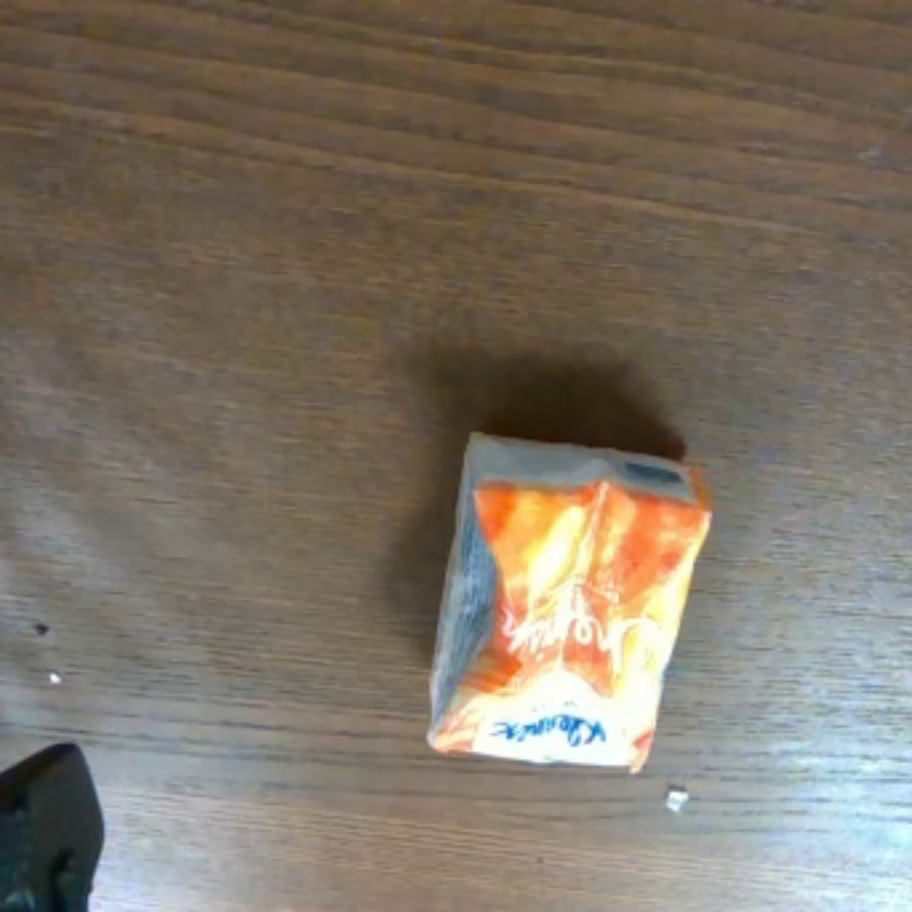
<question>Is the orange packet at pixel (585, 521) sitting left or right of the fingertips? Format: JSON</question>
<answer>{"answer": "right"}</answer>
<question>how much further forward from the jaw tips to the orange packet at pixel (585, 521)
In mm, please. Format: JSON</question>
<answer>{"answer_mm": 83}</answer>
